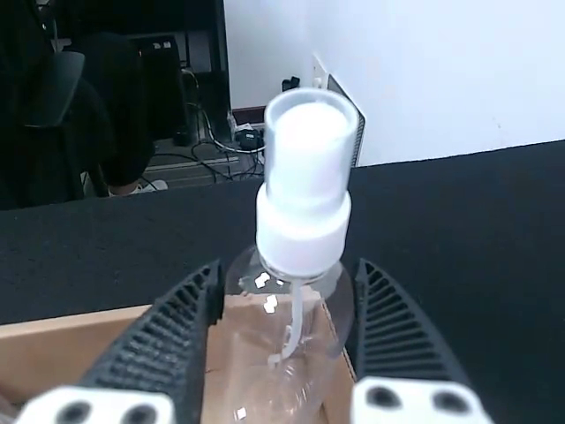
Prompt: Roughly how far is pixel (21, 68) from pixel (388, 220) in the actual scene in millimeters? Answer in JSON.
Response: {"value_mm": 600}

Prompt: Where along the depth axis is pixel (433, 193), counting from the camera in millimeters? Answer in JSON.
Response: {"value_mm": 267}

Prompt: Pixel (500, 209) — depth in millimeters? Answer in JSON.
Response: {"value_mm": 254}

